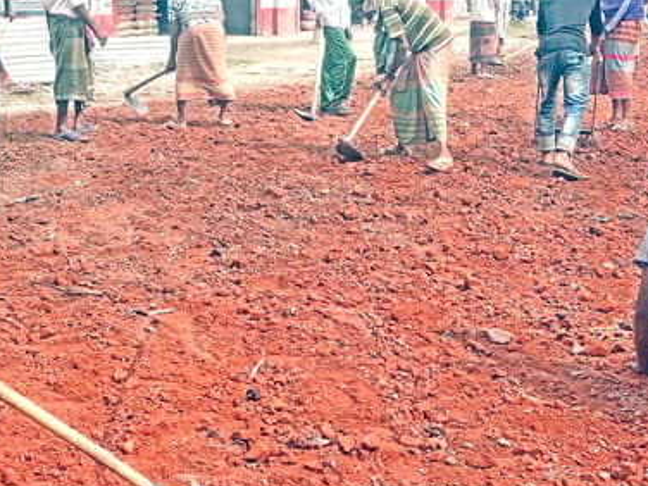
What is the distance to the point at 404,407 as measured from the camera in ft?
14.5

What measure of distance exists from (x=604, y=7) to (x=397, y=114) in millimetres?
1682

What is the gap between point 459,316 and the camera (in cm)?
549

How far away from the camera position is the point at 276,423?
4.22 metres

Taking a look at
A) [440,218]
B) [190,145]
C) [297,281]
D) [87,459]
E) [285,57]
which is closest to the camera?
[87,459]

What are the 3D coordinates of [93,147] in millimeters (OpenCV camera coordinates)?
(-1844, -767, 9657)

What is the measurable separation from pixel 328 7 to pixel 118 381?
23.6 feet

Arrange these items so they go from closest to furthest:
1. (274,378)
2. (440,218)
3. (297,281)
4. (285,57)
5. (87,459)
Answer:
(87,459), (274,378), (297,281), (440,218), (285,57)

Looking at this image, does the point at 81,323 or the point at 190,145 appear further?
the point at 190,145

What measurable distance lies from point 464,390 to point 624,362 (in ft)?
2.43

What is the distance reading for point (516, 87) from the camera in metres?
14.2

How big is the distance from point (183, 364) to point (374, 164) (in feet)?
14.3

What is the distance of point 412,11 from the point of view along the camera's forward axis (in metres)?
8.53

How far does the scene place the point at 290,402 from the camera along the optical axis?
4.40 metres

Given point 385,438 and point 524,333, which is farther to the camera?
point 524,333

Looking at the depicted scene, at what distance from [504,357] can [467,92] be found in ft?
29.9

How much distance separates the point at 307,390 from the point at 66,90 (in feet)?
20.2

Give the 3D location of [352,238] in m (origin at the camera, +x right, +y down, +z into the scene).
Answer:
(0.15, -0.02, 6.79)

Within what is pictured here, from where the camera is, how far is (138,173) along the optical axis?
8.51 metres

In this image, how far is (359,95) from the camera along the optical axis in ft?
43.7

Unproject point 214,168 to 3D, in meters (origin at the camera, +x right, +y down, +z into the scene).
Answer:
(-0.79, -0.54, 8.72)

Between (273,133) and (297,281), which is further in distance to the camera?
(273,133)

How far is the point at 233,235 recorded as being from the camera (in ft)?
22.3
